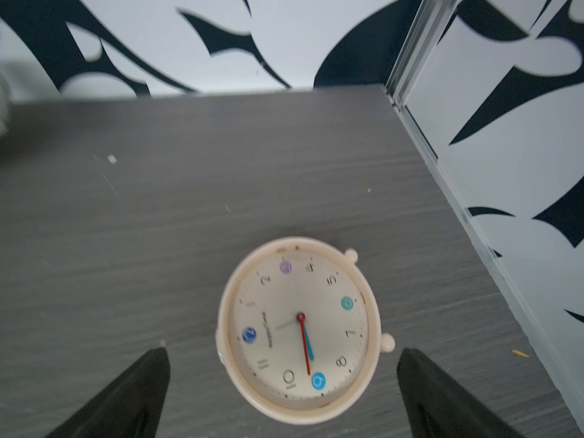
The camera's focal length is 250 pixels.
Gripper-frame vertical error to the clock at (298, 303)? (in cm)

Down by 5 cm

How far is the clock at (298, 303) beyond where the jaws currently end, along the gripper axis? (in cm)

Around 8 cm

